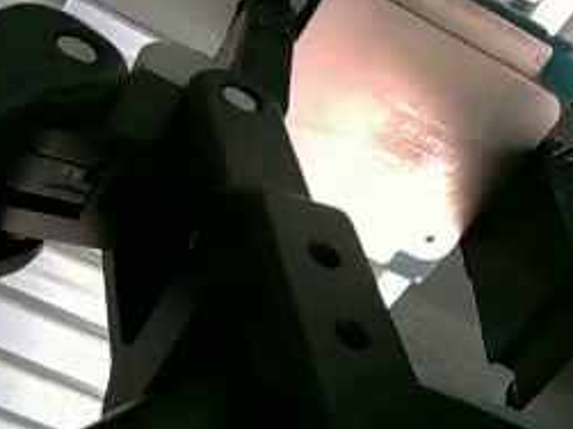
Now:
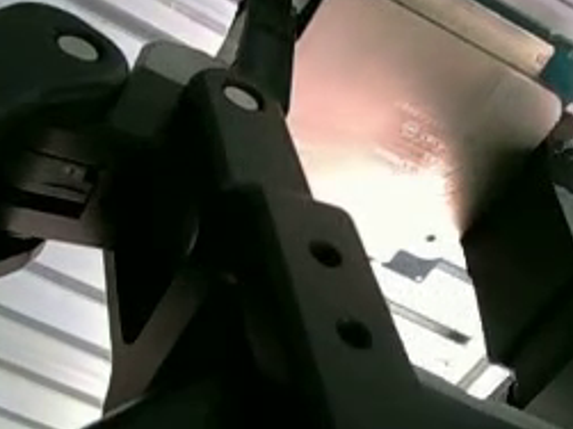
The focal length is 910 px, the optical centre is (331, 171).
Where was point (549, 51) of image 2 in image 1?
moved
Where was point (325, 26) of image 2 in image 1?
moved
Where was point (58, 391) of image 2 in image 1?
out of view
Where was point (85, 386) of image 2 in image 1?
out of view
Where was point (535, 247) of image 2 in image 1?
on the gripper
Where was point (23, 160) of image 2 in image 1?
on the gripper
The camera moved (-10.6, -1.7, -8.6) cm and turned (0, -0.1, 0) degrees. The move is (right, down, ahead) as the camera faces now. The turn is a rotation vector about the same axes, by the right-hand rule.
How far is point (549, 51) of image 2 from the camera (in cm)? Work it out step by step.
Match in image 1: it moved, so can't triangulate
Depth ≈ 13.9 cm
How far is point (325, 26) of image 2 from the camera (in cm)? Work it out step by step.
Match in image 1: it moved, so can't triangulate
Depth ≈ 13.4 cm
